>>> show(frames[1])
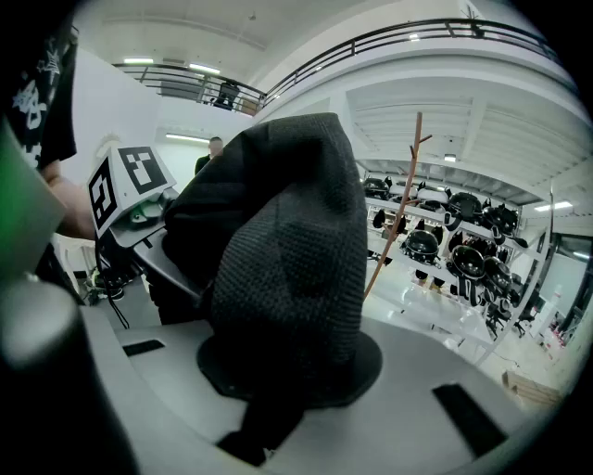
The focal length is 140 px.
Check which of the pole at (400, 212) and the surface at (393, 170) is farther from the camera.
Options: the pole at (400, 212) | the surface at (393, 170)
the surface at (393, 170)
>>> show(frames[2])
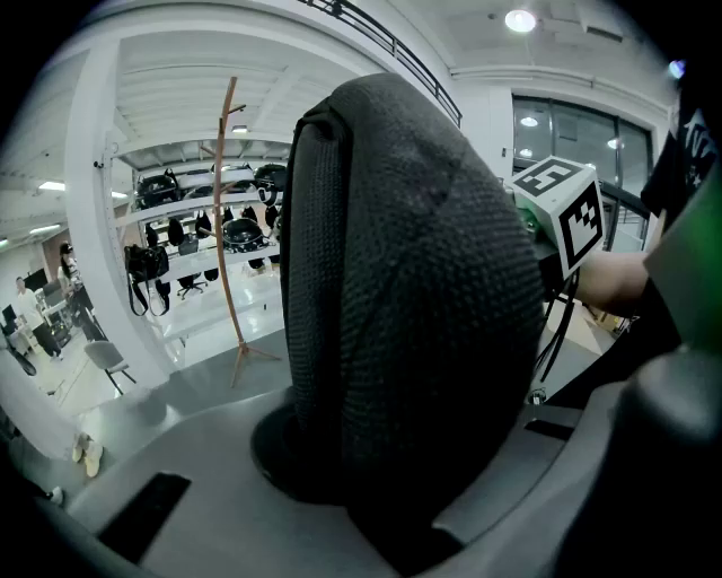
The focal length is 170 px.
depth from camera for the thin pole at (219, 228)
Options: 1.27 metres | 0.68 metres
0.68 metres
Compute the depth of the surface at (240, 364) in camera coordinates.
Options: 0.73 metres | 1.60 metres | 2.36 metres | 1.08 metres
1.08 metres
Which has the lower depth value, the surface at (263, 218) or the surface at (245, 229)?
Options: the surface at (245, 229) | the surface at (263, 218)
the surface at (245, 229)
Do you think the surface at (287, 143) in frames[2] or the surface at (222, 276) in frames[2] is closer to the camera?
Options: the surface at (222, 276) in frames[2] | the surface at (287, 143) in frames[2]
the surface at (222, 276) in frames[2]
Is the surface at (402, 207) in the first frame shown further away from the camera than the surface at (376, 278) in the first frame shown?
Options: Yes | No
No
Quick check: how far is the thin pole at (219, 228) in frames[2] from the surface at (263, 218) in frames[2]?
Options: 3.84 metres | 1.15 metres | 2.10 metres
1.15 metres
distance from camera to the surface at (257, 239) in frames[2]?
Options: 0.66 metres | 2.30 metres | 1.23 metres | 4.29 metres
1.23 metres
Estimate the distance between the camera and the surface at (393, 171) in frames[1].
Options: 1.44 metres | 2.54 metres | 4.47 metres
1.44 metres
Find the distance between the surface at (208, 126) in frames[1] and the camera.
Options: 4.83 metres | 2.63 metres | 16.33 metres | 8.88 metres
2.63 metres
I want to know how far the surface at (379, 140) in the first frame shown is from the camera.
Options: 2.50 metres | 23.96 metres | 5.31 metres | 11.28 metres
2.50 metres
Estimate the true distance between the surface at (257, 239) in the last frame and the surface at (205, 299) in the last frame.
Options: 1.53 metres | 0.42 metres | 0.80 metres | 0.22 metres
0.80 metres
